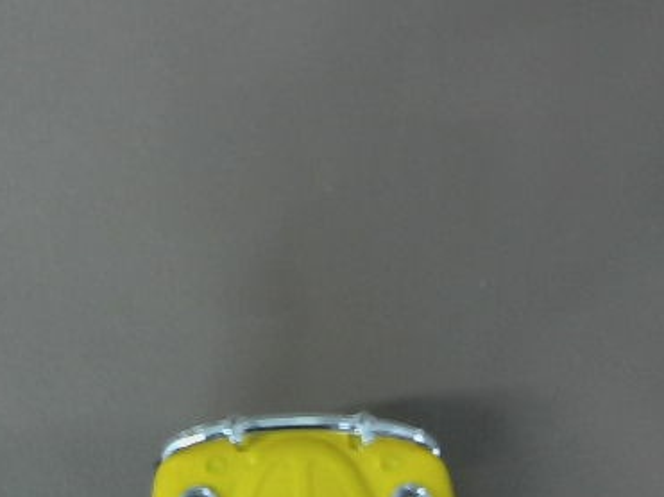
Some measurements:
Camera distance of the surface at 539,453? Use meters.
0.19m
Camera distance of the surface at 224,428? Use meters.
0.13m
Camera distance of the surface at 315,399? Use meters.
0.18m
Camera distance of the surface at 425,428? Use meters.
0.18m
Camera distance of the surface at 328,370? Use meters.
0.18m
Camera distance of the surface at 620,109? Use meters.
0.17m
